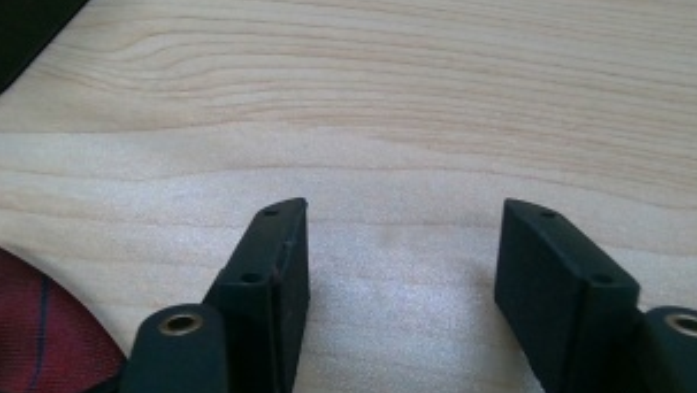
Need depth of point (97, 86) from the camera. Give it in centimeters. 14.6 centimeters from the camera.
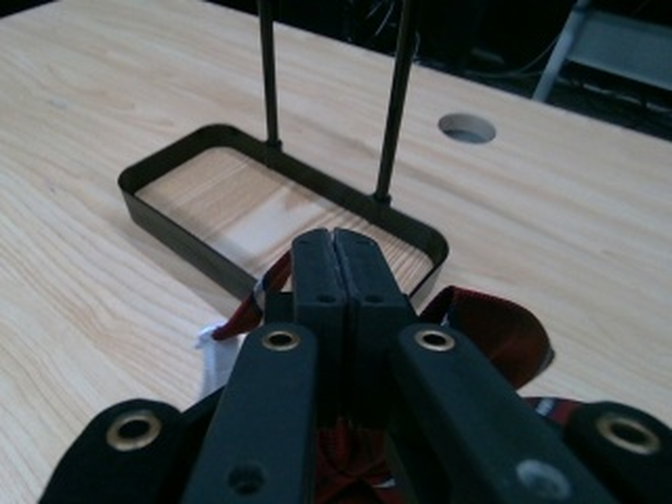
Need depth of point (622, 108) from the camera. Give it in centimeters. 179.5 centimeters from the camera.
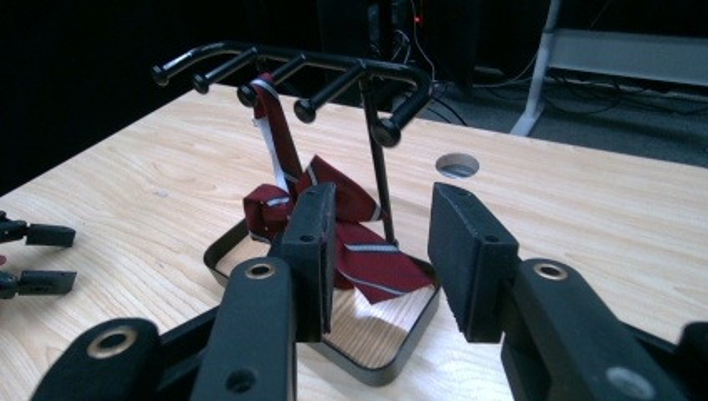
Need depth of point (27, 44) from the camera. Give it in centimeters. 74.3 centimeters from the camera.
